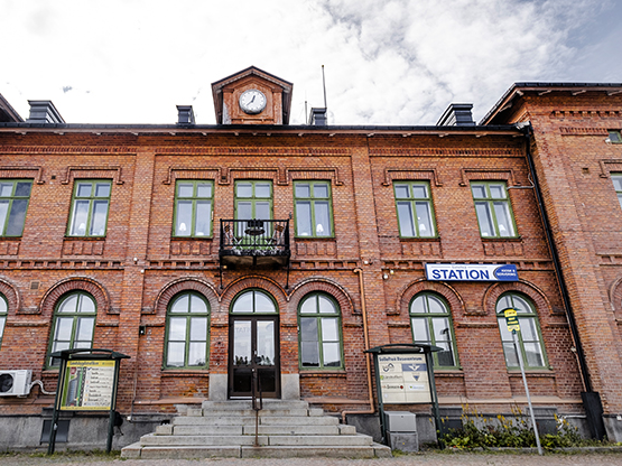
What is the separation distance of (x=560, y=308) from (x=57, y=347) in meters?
13.3

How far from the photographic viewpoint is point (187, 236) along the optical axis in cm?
1200

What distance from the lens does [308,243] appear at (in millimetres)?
12493

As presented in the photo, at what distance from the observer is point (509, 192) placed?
45.4 ft

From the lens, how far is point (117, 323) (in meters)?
11.0

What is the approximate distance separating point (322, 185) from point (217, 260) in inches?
153

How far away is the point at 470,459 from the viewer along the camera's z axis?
9.37 metres

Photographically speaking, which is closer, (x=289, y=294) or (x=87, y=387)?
(x=87, y=387)

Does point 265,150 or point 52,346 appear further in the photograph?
point 265,150

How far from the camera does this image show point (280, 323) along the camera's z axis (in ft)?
38.2

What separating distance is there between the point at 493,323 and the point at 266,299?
19.9 feet

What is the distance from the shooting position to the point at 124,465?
8.06 meters

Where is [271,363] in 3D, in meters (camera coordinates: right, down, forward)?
(-1.07, 3.41, 11.58)

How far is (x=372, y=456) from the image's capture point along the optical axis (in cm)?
929

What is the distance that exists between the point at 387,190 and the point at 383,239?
1504mm

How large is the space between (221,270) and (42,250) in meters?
4.95

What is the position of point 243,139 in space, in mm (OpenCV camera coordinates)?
(-2070, -2847, 13083)

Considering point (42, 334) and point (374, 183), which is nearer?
point (42, 334)

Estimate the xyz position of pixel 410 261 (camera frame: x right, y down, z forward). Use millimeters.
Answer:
(2692, 774, 12617)

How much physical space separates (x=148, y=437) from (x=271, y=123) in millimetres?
9210

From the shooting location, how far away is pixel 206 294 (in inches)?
456
